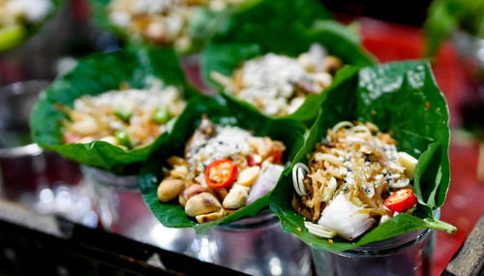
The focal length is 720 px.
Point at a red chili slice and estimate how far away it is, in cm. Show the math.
Location: (401, 200)
Edges: (385, 205), (414, 196)
Size in pixels = √((414 − 385)² + (205 − 196)²) = 30 px
Actual size ≈ 1.2 cm
Distance from the camera = focal length × actual size / size in pixels = 720 × 1.2 / 30 = 28.8 cm
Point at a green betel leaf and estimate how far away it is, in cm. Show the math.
Location: (396, 115)
Edges: (320, 247), (427, 65)
Size in pixels = √((427 − 320)² + (247 − 65)²) = 211 px
Actual size ≈ 9.3 cm
Distance from the camera = focal length × actual size / size in pixels = 720 × 9.3 / 211 = 31.7 cm
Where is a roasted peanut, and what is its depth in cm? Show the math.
Location: (201, 204)
Edges: (185, 208), (218, 201)
Size in pixels = √((218 − 185)² + (208 − 201)²) = 34 px
Actual size ≈ 1.4 cm
Distance from the camera = focal length × actual size / size in pixels = 720 × 1.4 / 34 = 29.6 cm
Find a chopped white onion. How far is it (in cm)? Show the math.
Location: (345, 218)
Edges: (324, 209), (369, 228)
Size in pixels = √((369 − 324)² + (228 − 209)²) = 49 px
Actual size ≈ 1.8 cm
Distance from the camera = focal length × actual size / size in pixels = 720 × 1.8 / 49 = 26.4 cm
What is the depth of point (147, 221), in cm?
34.7
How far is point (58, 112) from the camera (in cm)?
37.4
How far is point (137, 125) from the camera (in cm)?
34.8
